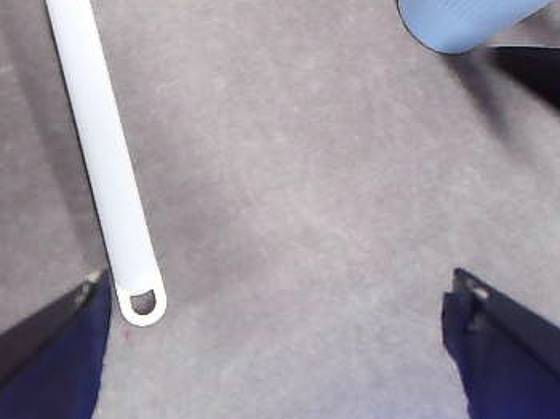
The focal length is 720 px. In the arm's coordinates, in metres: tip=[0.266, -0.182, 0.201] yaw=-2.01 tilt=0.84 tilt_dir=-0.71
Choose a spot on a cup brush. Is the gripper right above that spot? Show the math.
Cup brush: at (90, 107)
Where the gripper would land: (149, 406)
Error right in the image: about -0.038 m
Error up in the image: about 0.124 m
Image right, in the arm's axes = (cos(yaw), sin(yaw)) = (cos(-2.01), sin(-2.01)) = (-0.425, -0.905)
Image up, in the arm's axes = (-sin(yaw), cos(yaw)) = (0.905, -0.425)
Move = error right * image right + error up * image up = -0.038 * (-0.425, -0.905) + 0.124 * (0.905, -0.425) = (0.128, -0.018) m
Target = tip + move = (0.266, -0.182) + (0.128, -0.018) = (0.394, -0.200) m
Distance to move = sqrt(0.128^2 + (-0.018)^2) = 0.129 m
Lined up (within 0.02 m)? 0.129 >= 0.02, so no
